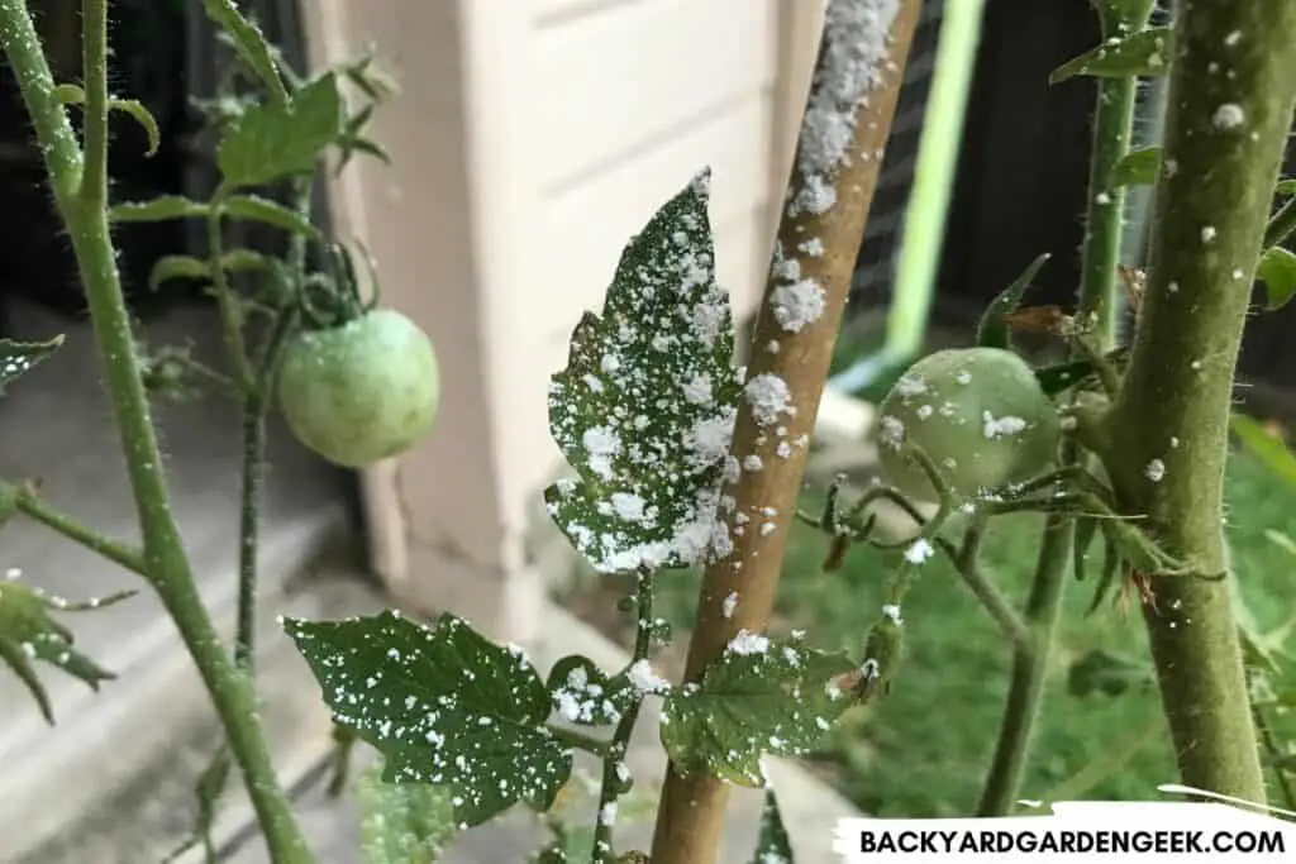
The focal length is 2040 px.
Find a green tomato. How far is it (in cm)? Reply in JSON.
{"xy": [967, 424], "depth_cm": 29.1}
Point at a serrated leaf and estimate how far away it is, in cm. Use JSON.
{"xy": [649, 400], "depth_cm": 27.7}
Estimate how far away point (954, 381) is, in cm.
29.5
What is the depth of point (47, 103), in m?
0.32
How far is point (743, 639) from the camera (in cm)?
27.1
